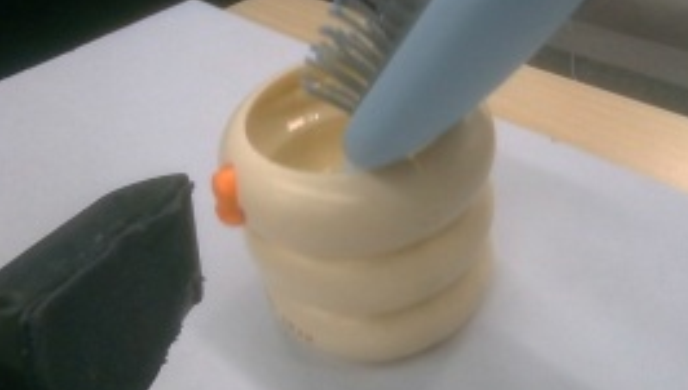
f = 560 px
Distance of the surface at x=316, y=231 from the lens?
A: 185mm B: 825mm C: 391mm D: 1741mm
A
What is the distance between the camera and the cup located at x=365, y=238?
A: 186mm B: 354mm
A
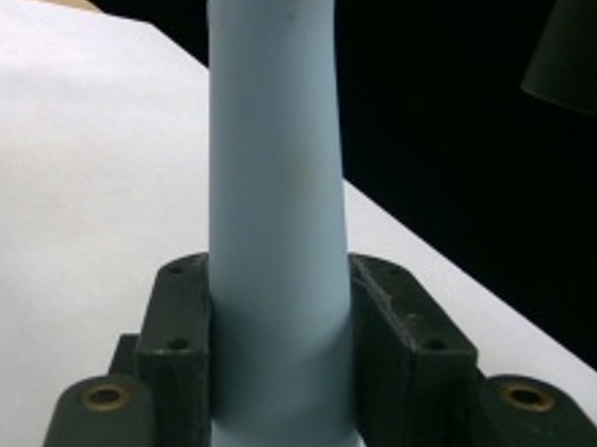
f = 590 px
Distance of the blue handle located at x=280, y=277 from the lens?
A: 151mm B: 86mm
B
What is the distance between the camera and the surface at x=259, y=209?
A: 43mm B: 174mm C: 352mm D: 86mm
D
